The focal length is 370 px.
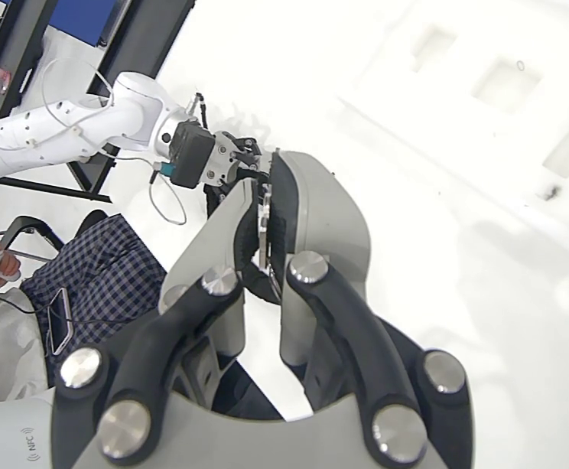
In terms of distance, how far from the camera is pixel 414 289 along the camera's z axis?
0.42 metres

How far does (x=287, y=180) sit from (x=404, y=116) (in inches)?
13.36

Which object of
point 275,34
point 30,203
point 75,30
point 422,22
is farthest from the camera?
point 30,203

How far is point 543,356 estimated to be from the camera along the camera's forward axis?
350mm

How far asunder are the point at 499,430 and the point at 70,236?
218.6 cm

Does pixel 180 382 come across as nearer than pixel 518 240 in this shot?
Yes

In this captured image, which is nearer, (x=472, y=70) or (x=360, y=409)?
(x=360, y=409)

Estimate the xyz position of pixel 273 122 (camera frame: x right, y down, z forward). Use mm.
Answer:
(-20, -170, 547)

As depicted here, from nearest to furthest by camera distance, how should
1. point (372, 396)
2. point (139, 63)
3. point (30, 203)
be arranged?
1. point (372, 396)
2. point (139, 63)
3. point (30, 203)

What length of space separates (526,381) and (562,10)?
1.182 ft

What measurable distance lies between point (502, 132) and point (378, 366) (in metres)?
0.36

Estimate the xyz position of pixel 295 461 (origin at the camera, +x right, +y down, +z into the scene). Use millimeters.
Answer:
(2, 36, 63)

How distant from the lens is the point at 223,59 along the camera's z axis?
618 millimetres

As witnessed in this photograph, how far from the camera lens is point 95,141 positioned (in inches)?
19.63

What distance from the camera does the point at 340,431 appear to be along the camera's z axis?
0.07 metres

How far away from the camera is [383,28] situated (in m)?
0.42

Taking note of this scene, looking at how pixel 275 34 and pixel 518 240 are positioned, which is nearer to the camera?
pixel 518 240

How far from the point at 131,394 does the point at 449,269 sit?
1.278 ft

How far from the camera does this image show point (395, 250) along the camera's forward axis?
1.425ft

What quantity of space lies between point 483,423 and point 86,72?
2598mm

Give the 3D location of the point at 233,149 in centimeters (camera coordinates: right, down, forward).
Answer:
(-7.1, -11.4, 48.8)

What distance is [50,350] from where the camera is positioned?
863 millimetres

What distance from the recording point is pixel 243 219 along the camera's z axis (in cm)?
11.0
